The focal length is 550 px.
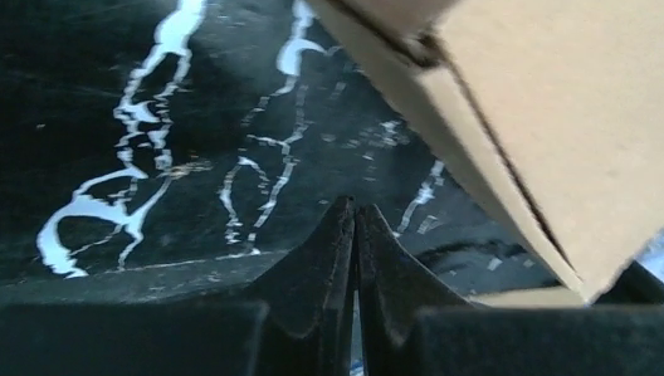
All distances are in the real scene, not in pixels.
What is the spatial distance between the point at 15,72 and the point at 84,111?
0.02 meters

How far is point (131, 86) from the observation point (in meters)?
0.13

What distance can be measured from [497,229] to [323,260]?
0.746ft

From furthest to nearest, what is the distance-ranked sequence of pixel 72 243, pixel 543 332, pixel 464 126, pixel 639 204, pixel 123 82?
pixel 639 204
pixel 72 243
pixel 123 82
pixel 464 126
pixel 543 332

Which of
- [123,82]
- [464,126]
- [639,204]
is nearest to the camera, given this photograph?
[464,126]

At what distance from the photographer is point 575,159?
138 millimetres

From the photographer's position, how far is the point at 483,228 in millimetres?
293

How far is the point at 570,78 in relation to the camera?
110 millimetres

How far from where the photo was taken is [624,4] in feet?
0.34

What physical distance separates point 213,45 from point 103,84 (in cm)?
2.6

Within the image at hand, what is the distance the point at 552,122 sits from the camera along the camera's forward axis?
0.12 m

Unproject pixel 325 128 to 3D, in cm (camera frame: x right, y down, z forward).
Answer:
(-0.2, -1.9, 17.1)

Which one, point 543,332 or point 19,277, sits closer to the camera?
point 543,332

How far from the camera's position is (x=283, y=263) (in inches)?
3.95

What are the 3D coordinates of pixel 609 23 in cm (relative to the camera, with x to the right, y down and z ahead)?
(5.6, -3.3, 10.5)

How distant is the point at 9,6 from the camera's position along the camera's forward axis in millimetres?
102

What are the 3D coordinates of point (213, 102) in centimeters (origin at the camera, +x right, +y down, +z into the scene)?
(-3.0, -2.2, 14.1)

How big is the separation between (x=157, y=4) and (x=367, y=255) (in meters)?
0.07

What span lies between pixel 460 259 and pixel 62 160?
9.19 inches

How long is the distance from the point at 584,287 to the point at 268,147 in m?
0.15

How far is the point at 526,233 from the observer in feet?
0.49

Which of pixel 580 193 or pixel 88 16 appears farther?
pixel 580 193

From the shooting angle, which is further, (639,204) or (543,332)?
(639,204)
